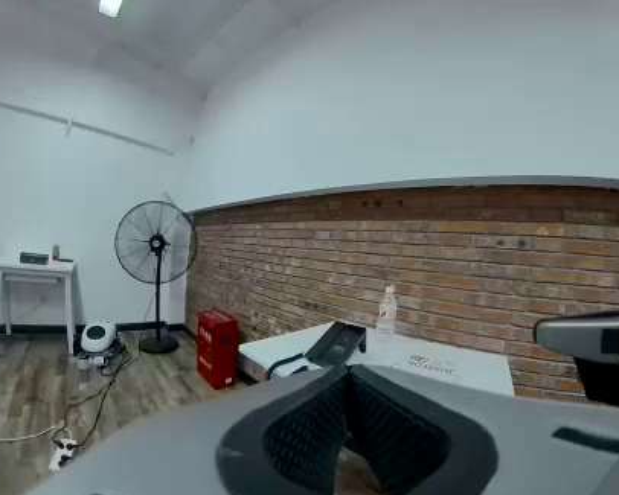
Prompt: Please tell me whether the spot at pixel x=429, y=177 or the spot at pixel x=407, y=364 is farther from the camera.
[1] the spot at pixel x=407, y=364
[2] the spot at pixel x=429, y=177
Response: [2]

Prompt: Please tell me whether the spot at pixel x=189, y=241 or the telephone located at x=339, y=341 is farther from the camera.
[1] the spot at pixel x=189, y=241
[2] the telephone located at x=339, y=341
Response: [1]

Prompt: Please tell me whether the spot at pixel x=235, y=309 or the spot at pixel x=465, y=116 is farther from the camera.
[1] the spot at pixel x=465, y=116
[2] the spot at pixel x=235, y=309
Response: [2]

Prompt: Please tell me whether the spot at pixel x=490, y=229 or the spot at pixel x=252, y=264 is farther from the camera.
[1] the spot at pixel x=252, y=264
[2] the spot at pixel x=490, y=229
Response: [1]

